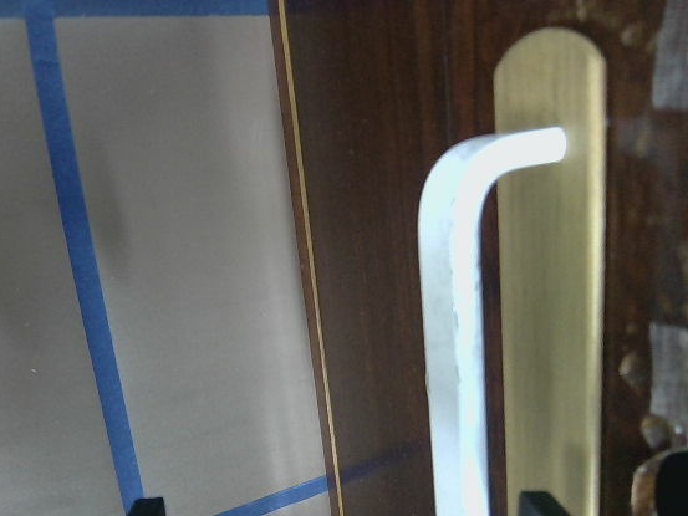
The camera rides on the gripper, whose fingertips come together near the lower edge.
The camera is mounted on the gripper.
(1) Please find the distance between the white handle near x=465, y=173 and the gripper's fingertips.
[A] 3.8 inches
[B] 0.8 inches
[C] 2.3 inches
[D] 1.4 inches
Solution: A
